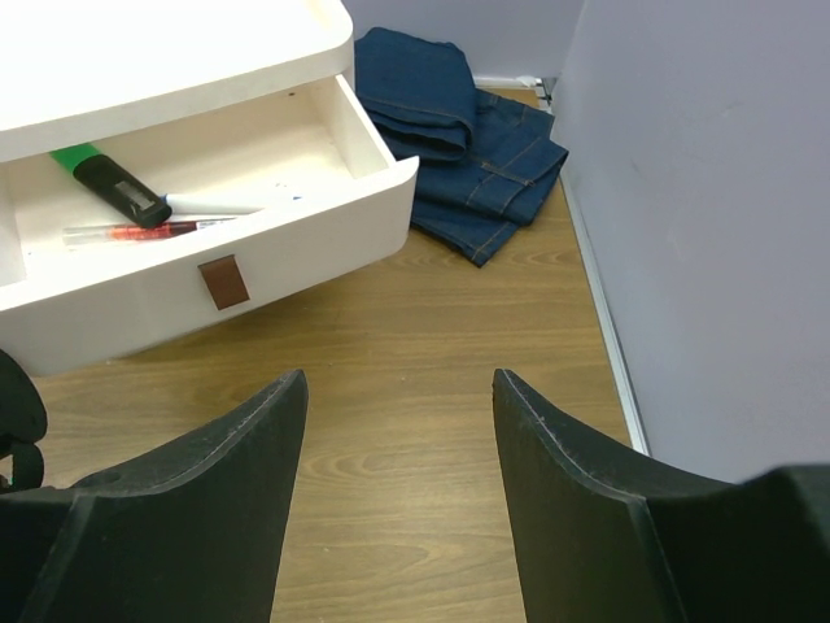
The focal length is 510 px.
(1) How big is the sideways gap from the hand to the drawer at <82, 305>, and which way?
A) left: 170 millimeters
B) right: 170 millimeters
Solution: A) left: 170 millimeters
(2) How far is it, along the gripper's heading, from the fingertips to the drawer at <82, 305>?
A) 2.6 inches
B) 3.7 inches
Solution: B) 3.7 inches
